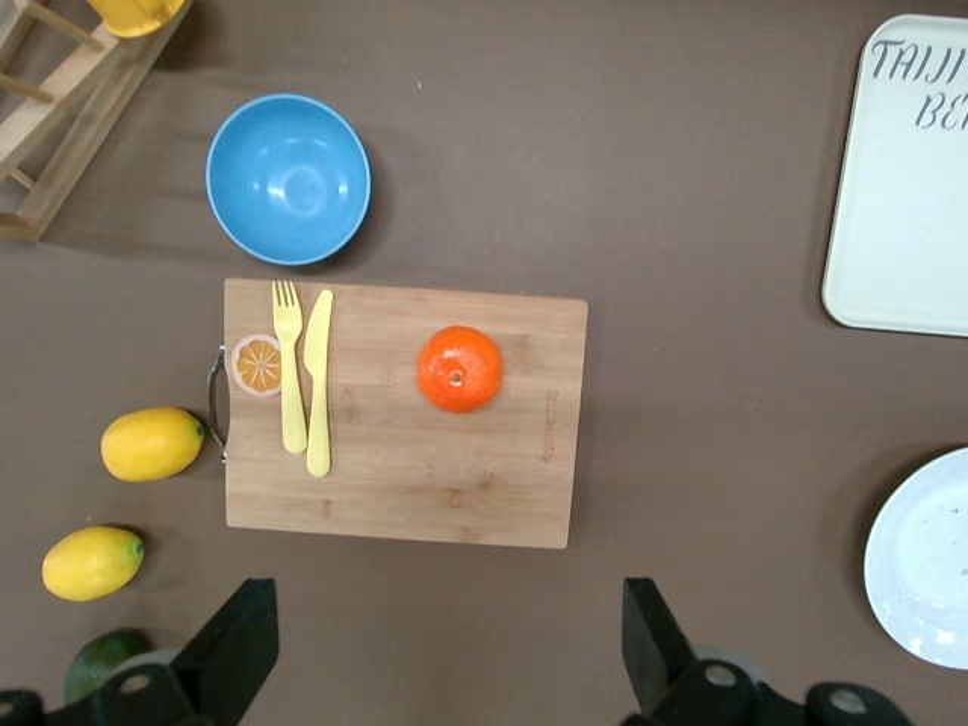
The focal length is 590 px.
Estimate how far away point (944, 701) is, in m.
0.593
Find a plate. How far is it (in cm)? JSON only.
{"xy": [915, 558], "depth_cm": 56.8}
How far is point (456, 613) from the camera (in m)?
0.581
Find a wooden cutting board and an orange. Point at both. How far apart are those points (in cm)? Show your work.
Wooden cutting board: pixel (421, 472), depth ≈ 55.3 cm
Orange: pixel (459, 363), depth ≈ 47.5 cm
Offset in the image plane ≈ 10.9 cm
Depth offset = 55.3 - 47.5 = 7.8 cm
Straight-line distance = √(offset in the image plane² + depth offset²) = √(10.9² + 7.8²) = 13.4 cm
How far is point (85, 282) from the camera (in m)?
0.539
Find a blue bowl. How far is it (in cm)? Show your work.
Pixel: (288, 170)
Edge pixels: (288, 94), (288, 263)
Apparent size = 263 - 94 = 169 px
Physical size ≈ 13.6 cm
Distance = focal length · physical size / apparent size = 590 · 13.6 / 169 = 47.5 cm
